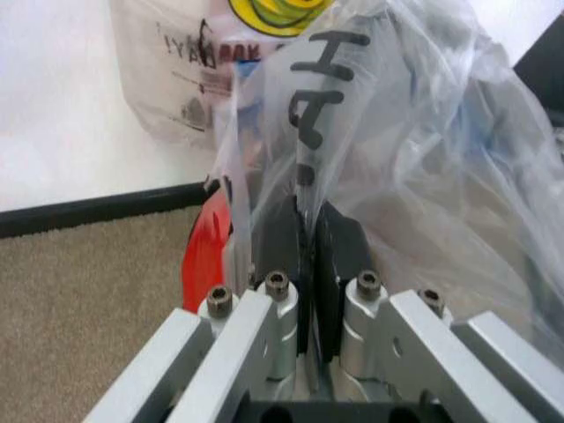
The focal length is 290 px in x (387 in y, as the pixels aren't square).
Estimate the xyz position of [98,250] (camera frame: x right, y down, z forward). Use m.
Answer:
(-0.312, 0.047, 0.484)

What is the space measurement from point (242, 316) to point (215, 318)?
1.5 centimetres

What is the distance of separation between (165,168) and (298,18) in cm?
28.6

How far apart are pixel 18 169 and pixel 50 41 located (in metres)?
0.175

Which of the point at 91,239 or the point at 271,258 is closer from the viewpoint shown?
the point at 271,258

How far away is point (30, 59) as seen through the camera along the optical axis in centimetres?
28.2

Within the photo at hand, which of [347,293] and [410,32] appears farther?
[410,32]

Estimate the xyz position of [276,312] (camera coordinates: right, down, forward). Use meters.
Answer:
(-0.001, 0.021, 0.082)

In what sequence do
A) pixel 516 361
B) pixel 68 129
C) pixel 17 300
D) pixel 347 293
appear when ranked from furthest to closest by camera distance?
pixel 17 300 → pixel 68 129 → pixel 347 293 → pixel 516 361

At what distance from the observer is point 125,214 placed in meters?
0.506

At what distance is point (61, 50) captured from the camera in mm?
284

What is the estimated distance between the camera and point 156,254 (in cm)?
50.5

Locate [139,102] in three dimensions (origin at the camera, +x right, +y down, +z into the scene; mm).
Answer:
(-162, -96, 326)

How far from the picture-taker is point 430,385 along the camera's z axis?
0.064 m

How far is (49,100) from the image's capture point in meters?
0.317

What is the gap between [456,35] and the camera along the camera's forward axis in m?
0.166

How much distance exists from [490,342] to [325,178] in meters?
0.073

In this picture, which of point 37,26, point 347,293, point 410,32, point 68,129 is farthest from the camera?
point 68,129

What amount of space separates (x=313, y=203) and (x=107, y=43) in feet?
0.944

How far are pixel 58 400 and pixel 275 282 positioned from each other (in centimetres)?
48.4

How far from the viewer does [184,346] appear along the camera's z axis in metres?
0.070

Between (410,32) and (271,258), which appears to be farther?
(410,32)

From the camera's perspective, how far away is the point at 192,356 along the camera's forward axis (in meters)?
0.073
